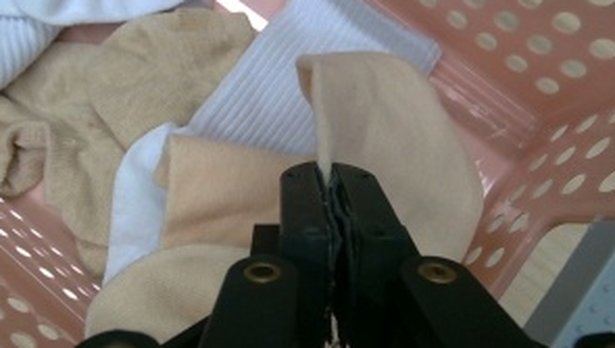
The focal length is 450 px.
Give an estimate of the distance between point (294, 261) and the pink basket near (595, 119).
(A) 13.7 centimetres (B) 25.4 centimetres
(A)
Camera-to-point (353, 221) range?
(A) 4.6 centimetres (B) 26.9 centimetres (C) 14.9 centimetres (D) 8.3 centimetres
(D)
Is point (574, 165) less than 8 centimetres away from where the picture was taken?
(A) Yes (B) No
(B)
